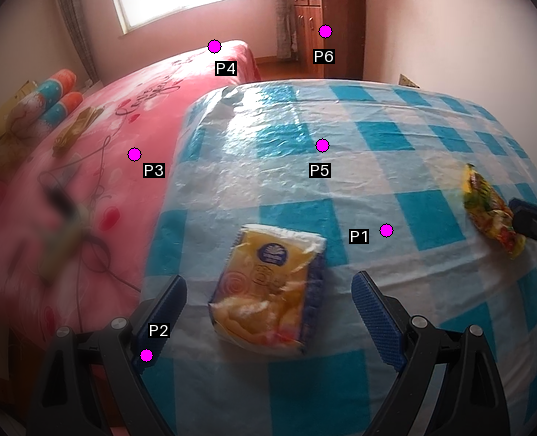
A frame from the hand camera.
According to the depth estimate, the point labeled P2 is 63 millimetres from the camera.
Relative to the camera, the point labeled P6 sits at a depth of 1013 millimetres.
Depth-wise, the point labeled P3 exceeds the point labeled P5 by 225 millimetres.
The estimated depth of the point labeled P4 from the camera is 1108 millimetres.
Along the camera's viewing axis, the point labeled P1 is 149 millimetres out.
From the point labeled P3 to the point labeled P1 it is 507 millimetres.
